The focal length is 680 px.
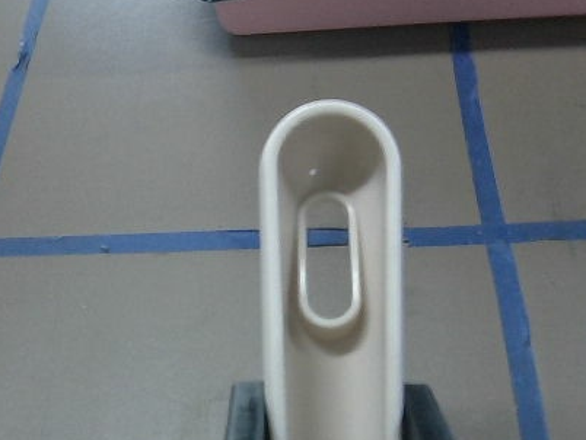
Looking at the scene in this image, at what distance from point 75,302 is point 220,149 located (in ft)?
0.326

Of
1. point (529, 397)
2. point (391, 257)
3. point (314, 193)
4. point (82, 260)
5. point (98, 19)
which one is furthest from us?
point (98, 19)

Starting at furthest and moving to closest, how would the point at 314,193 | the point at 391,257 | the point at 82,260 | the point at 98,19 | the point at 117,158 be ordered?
the point at 98,19, the point at 117,158, the point at 82,260, the point at 314,193, the point at 391,257

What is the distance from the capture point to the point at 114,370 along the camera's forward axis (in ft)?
0.882

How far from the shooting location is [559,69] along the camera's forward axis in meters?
0.342

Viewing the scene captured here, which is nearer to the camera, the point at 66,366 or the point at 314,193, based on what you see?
the point at 314,193

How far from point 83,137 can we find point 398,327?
246 mm

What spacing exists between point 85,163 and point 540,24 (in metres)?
0.241

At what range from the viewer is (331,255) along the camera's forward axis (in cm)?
29.0

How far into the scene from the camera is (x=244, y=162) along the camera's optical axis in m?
0.324

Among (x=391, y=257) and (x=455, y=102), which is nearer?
(x=391, y=257)

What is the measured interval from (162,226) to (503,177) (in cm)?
15.4

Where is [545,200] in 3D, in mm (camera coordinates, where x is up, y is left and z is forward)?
(8, -110, 299)

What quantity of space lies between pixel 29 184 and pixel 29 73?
0.077 metres

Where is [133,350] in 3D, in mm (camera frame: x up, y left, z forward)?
(-53, 65, 273)

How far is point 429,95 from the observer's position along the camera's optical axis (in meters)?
0.340

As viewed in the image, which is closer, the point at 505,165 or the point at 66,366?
the point at 66,366

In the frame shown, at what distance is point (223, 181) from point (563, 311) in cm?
15.7

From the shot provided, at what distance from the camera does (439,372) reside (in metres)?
0.258

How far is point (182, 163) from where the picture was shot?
32.7 centimetres

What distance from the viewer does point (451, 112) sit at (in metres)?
0.332

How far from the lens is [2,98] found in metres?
0.363

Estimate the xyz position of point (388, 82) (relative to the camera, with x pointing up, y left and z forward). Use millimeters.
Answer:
(68, -47, 346)
